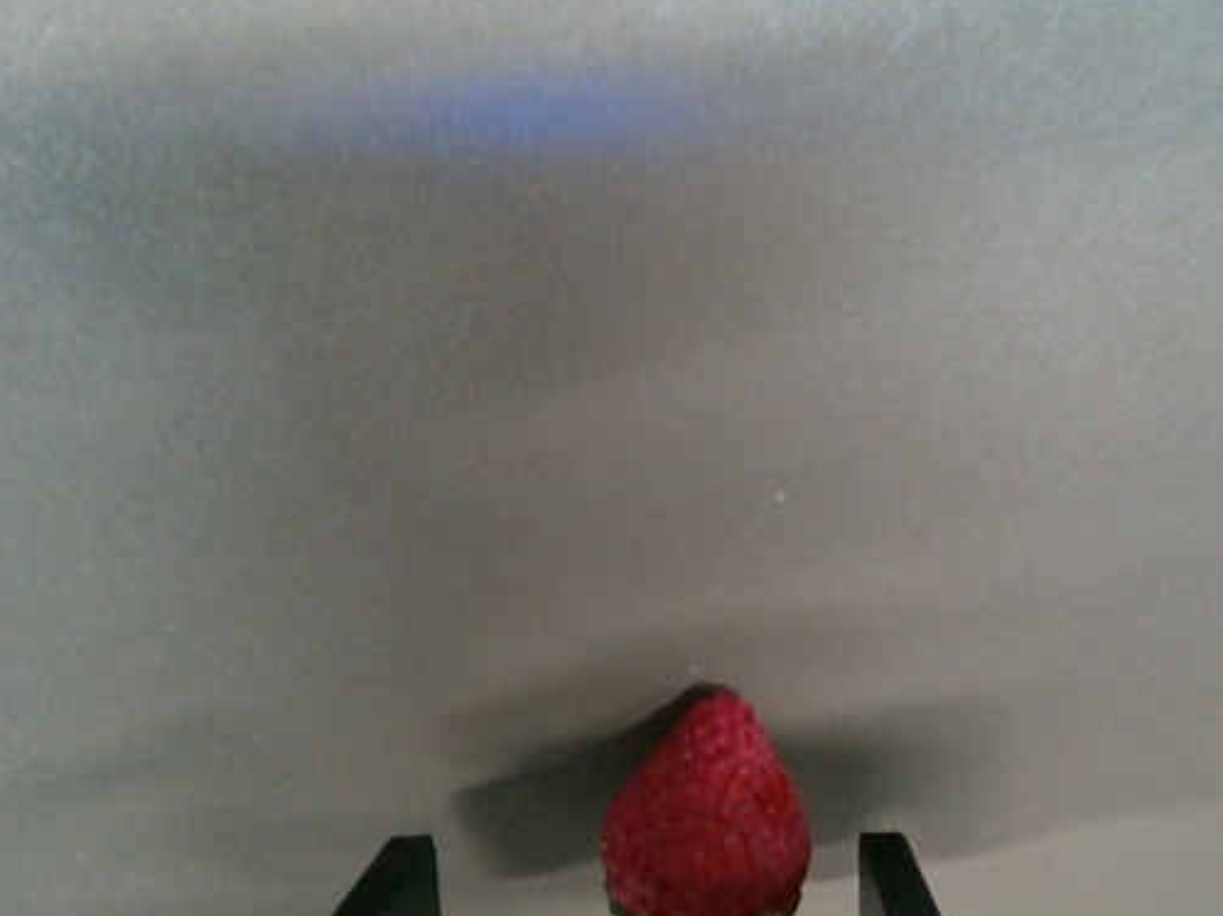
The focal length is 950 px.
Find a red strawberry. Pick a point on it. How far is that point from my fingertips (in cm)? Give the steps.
Where the fingertips would meet: at (648, 868), depth: about 16.4 cm
Red strawberry: at (708, 848), depth: about 13.5 cm
Ahead = object depth - fingertip depth = 13.5 - 16.4 = -2.9 cm
Right of the fingertips: about 1.0 cm
Down from the fingertips: about -1.3 cm
Straight-line distance = sqrt(ahead^2 + right^2 + down^2) = sqrt((-2.9)^2 + 1.0^2 + (-1.3)^2) = 3.3 cm
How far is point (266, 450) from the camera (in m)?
0.13
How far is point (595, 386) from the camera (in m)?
0.13
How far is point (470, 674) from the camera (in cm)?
14.6
